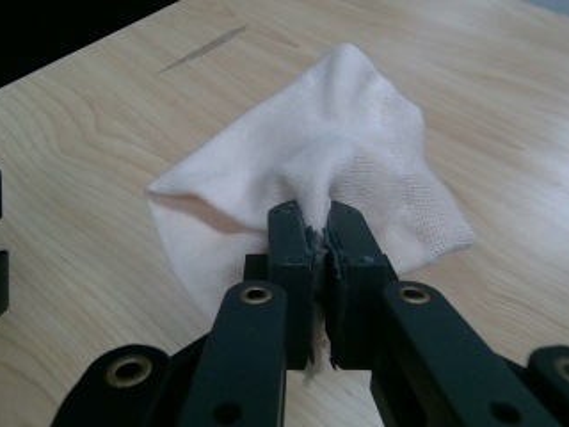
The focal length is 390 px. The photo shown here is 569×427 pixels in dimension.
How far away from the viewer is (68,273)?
0.619ft

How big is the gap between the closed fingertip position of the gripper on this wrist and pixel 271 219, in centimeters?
2.5

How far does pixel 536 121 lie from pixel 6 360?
1.071 feet

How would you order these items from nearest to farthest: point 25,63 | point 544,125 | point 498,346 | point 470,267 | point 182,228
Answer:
point 182,228, point 498,346, point 470,267, point 544,125, point 25,63

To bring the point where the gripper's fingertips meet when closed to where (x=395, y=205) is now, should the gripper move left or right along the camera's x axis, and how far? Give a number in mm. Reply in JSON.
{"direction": "right", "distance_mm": 24}

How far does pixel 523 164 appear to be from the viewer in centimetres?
23.5

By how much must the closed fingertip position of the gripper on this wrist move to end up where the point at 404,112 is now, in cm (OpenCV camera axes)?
(3.5, -4.2, 2.4)

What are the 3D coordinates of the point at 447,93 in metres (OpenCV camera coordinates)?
(0.115, -0.085, 0.272)

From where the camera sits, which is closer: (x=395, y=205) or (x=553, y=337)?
(x=395, y=205)

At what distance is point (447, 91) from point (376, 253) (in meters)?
0.239

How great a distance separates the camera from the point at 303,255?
76mm

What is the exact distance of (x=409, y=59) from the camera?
0.295 metres

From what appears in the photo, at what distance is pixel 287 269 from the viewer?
0.074m

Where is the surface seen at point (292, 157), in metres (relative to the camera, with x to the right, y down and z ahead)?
(0.002, -0.016, 0.109)

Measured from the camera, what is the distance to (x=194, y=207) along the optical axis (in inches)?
4.11

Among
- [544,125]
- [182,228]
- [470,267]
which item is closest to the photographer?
[182,228]

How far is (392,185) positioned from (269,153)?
3.7 cm

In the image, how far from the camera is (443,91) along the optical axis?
0.899 ft

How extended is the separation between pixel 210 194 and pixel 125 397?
61 millimetres

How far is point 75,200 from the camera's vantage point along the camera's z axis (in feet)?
0.703

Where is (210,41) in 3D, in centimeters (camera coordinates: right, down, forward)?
(-5.9, -13.6, 30.5)

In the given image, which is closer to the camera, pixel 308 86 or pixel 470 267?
pixel 308 86

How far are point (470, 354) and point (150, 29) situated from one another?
0.340m

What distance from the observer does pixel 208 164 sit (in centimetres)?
11.1

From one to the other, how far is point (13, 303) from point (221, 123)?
0.495ft

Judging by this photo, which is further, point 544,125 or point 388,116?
point 544,125

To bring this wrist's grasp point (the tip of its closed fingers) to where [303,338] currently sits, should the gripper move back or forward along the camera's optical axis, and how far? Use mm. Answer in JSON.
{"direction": "back", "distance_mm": 37}
